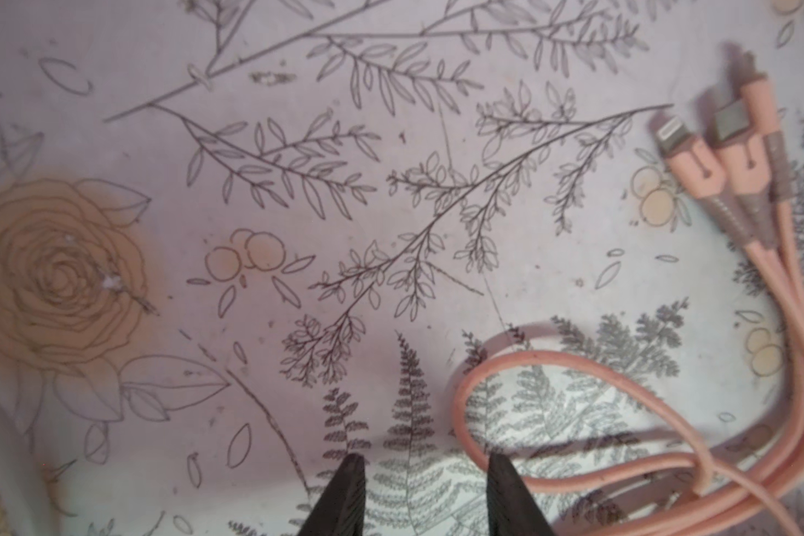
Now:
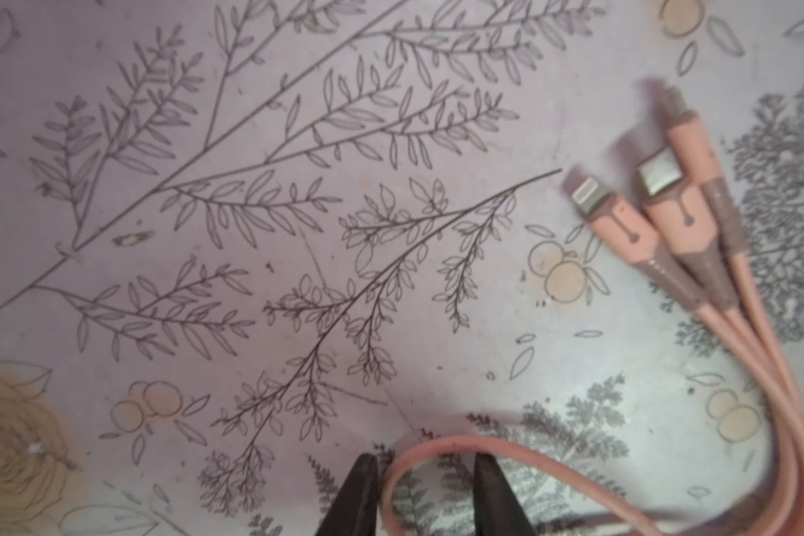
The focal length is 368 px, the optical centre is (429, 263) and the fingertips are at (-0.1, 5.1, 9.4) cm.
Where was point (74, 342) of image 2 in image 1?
[184, 174]
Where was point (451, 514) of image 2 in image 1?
[519, 411]
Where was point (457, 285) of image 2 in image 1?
[568, 191]
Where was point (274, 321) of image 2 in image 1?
[395, 192]
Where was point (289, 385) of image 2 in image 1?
[396, 260]
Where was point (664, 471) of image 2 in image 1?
[703, 395]
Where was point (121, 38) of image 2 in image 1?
out of view
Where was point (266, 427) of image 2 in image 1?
[365, 298]
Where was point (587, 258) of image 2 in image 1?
[678, 189]
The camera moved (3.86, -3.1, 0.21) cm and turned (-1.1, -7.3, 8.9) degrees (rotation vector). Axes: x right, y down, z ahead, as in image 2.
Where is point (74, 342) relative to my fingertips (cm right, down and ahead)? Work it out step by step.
In image 1: (184, 174)
Lens distortion: small
With the camera's turn undone = (184, 174) rotated by (1.1, 7.3, -8.9) degrees = (236, 206)
Disparity in x = 236 - 74 = 162 px
Pixels from centre = 236 - 429 = -193 px
Depth = (focal length * move right - pixels from centre * move ahead) / disparity = (368 * 3.86 - (-193) * 0.21) / 162 = (1420.48 - (-40.53)) / 162 = 1461.01 / 162 = 9.0 cm
Right of the camera = (x - centre x) * depth / focal length = (74 - 429) * 9.0 / 368 = -8.7 cm
Down from the camera = (y - centre y) * depth / focal length = (342 - 263) * 9.0 / 368 = 1.9 cm
From the fingertips = (right, down, depth) - fingertips = (-8.7, 1.9, 9.0) - (-0.1, 5.1, 9.4) = (-8.6, -3.2, -0.4) cm
Between the fingers? no
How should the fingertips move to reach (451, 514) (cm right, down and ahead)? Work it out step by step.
In image 1: (519, 411)
Lens distortion: small
With the camera's turn undone = (519, 411) rotated by (1.1, 7.3, -8.9) degrees = (592, 389)
Disparity in x = 592 - 451 = 141 px
Pixels from centre = 592 - 429 = 163 px
Depth = (focal length * move right - pixels from centre * move ahead) / disparity = (368 * 3.86 - 163 * 0.21) / 141 = (1420.48 - 34.23) / 141 = 1386.25 / 141 = 9.8 cm
Right of the camera ≈ 0.6 cm
Down from the camera ≈ 6.3 cm
From the fingertips = (right, down, depth) - fingertips = (0.6, 6.3, 9.8) - (-0.1, 5.1, 9.4) = (0.7, 1.2, 0.4) cm
Between the fingers? maybe
